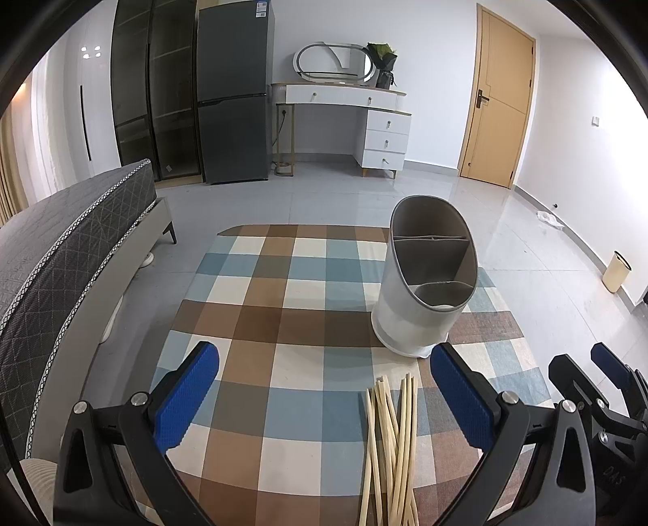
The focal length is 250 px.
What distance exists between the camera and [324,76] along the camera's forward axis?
155.5cm

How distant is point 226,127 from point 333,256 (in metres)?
1.484

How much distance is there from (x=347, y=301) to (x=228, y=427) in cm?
24.8

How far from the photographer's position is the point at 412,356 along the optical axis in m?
0.299

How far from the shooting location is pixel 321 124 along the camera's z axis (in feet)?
6.261

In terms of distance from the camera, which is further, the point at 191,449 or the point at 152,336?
the point at 152,336

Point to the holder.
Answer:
(425, 283)

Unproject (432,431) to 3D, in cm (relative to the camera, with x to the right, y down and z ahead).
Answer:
(12.8, 18.2, 23.0)

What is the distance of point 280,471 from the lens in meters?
0.196

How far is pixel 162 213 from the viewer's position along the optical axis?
35.89 inches

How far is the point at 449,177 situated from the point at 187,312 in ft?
8.675

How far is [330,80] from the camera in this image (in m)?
1.582

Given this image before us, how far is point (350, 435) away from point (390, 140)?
188.0 centimetres

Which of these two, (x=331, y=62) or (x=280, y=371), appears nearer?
(x=280, y=371)

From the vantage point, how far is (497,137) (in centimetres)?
194.7

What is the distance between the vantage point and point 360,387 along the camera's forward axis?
27.7 centimetres

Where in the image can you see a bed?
[61,259]

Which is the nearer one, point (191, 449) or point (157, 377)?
point (191, 449)

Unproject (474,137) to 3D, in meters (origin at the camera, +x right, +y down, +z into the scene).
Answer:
(1.597, -1.458, 1.977)

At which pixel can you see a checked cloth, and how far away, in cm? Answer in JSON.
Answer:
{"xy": [284, 316], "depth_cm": 35.7}
